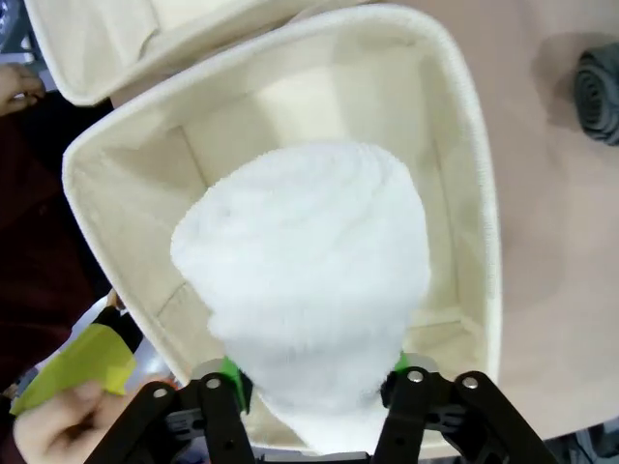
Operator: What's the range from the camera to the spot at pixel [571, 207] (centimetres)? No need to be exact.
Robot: 24
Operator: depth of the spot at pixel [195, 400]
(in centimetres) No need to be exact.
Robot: 10
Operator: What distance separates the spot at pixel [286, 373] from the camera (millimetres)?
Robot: 111
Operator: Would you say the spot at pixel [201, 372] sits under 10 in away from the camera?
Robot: Yep
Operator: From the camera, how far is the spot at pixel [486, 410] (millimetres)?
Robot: 84
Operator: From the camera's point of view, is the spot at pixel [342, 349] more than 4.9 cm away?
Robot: Yep
